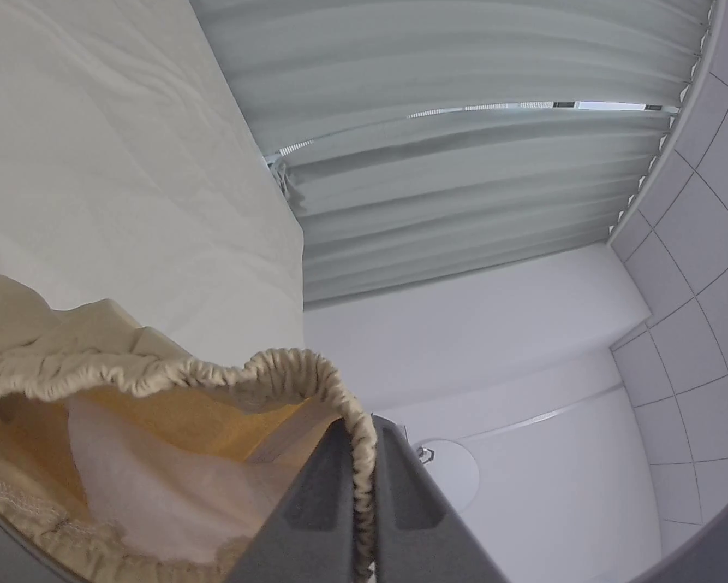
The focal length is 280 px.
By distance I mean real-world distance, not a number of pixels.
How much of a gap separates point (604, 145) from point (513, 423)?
2.226 meters

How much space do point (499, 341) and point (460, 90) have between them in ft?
5.661

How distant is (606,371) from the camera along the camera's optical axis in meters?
2.195

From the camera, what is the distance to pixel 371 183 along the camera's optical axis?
1371 mm

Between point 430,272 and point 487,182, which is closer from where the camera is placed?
point 487,182

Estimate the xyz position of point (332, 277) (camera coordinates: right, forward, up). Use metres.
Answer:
(-0.222, 1.997, 0.097)

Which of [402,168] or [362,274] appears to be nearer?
[402,168]

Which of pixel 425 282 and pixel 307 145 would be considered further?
pixel 425 282

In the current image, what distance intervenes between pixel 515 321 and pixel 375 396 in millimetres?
1223

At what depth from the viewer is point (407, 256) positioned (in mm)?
1909

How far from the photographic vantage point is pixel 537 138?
1.188 m

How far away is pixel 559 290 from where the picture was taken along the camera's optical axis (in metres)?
2.054

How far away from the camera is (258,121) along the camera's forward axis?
103.5 centimetres

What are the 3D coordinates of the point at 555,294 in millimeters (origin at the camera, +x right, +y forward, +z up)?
(1556, 2049, -43)

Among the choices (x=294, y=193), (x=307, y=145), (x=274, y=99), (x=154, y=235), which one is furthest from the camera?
(x=294, y=193)

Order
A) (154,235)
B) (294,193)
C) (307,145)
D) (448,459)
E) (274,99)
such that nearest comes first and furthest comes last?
(154,235), (274,99), (307,145), (294,193), (448,459)

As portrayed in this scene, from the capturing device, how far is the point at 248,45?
759 millimetres

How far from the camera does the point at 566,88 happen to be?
97.5 cm

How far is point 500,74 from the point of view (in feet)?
3.083

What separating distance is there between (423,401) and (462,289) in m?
0.998

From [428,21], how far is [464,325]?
192.4cm

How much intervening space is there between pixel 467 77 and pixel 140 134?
1.188 metres

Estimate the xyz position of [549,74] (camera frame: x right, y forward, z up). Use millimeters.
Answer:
(853, 924, 964)
